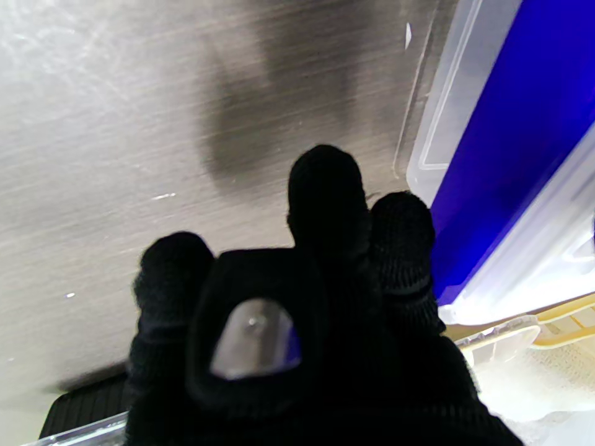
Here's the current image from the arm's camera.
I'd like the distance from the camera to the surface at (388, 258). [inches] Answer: 3.8 in
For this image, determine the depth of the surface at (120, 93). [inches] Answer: 4.2 in
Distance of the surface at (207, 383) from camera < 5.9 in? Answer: yes
